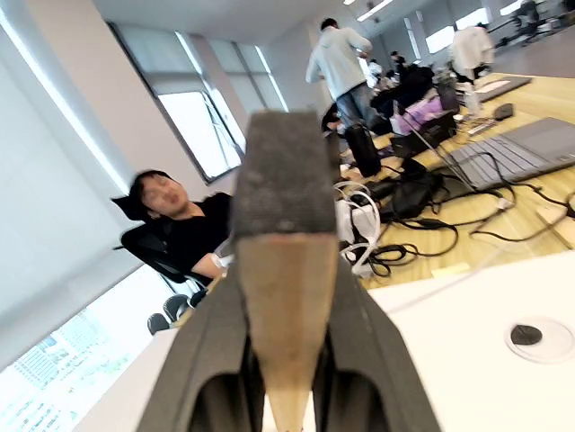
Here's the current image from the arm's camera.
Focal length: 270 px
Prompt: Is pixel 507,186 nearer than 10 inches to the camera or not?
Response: nope

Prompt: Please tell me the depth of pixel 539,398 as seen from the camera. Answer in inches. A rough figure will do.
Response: 9 inches

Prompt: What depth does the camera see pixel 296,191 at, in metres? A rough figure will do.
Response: 0.04 metres

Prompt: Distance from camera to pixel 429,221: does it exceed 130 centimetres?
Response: nope

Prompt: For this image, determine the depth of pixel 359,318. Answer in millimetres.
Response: 63 millimetres

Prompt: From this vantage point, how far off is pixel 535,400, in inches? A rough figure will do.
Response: 9 inches

